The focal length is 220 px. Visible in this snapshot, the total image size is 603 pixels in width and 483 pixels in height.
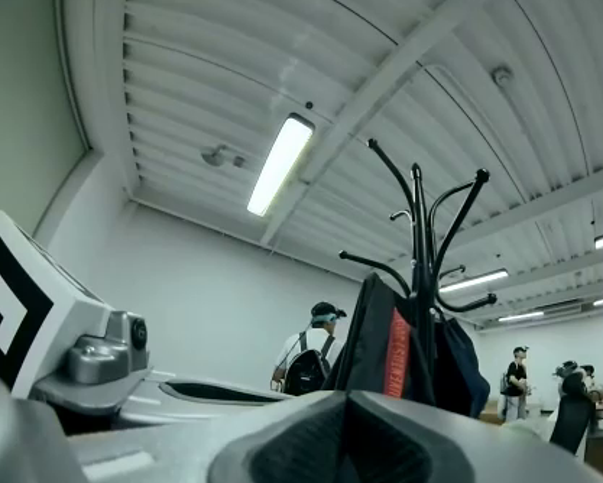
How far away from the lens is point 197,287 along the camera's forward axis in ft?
9.524

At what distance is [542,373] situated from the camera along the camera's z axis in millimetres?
2169

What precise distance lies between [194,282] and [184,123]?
1.929 meters

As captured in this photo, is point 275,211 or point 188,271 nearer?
point 275,211

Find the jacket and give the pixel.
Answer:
[376, 336]

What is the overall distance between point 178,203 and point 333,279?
2.642m

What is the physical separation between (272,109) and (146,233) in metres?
2.424

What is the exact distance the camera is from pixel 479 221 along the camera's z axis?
2.080m

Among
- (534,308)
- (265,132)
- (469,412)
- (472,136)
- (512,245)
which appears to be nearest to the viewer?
(469,412)

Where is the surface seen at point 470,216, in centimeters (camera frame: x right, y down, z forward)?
(189.4, -36.9, 206.0)

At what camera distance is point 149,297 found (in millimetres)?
2631

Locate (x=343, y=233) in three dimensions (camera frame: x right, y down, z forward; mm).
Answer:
(565, -117, 2973)

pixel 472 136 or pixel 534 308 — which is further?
pixel 534 308

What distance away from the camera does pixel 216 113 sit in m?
1.826

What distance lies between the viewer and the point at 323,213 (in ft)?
8.863

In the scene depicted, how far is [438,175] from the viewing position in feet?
5.864

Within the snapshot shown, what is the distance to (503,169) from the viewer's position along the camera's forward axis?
145.6 centimetres

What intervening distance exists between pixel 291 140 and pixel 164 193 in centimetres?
233.9
